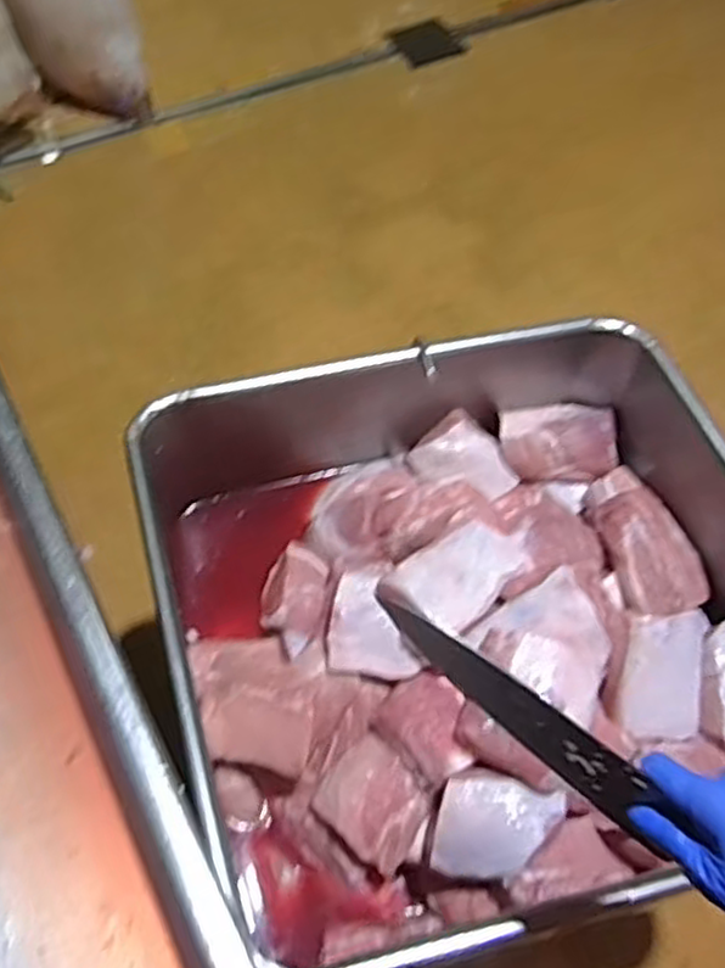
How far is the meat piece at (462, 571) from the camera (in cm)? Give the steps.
Edge pixels: (500, 530), (428, 619)
True size ≈ 13.4 cm
Size in pixels = √((500 - 428)² + (619 - 530)²) = 114 px
Focal length ≈ 840 px
Depth = focal length · true size / size in pixels = 840 · 13.4 / 114 = 98.7 cm
